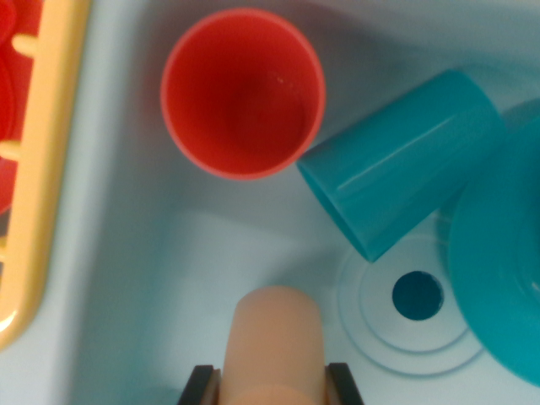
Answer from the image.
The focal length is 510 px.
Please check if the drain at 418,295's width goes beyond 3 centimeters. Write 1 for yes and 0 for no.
0
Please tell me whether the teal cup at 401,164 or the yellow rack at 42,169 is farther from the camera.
The teal cup is more distant.
